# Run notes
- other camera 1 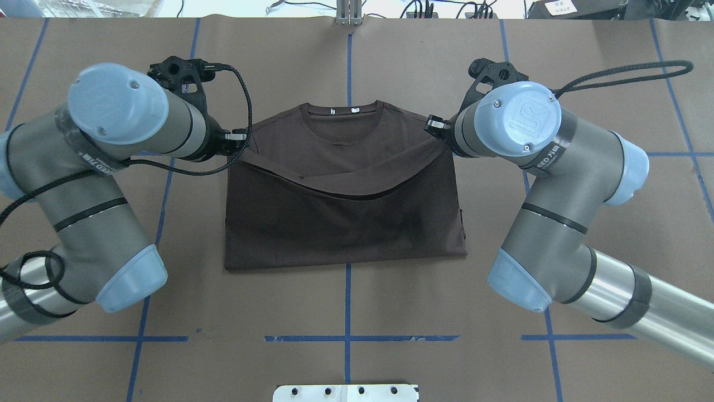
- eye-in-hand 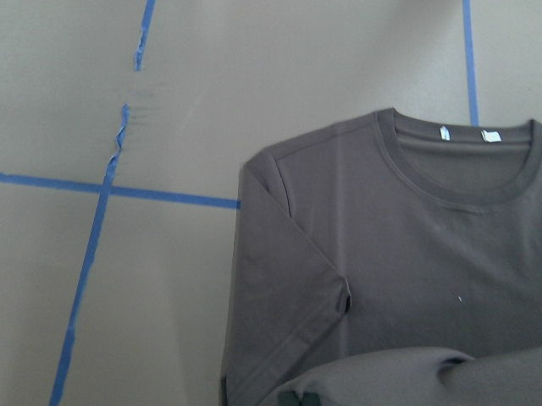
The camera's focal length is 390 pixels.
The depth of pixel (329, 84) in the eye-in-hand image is 0.463 meters.
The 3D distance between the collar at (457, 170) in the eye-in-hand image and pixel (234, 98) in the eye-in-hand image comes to 0.264 meters.
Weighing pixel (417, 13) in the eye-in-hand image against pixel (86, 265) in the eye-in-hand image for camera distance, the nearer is pixel (86, 265) in the eye-in-hand image.
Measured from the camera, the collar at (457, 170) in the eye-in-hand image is 0.439 meters away.
